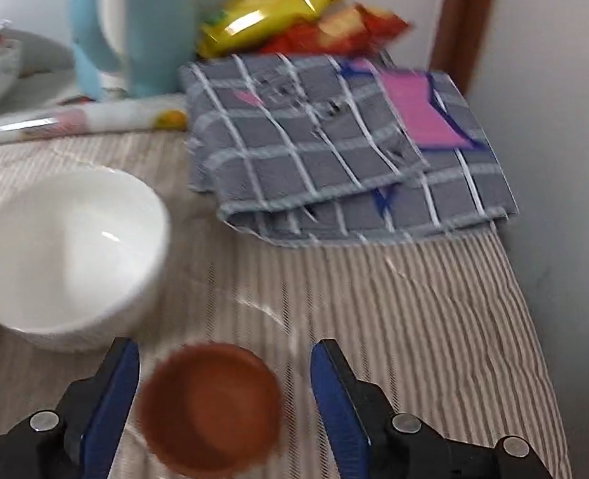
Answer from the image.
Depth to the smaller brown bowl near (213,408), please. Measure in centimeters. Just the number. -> 18.9
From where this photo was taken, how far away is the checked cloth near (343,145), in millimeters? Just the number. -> 312
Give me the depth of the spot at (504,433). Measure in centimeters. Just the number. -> 20.9
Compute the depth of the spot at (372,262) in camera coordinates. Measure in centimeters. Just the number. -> 28.6
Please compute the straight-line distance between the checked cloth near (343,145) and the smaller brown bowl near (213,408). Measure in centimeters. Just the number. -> 22.2
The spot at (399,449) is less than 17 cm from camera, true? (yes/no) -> yes
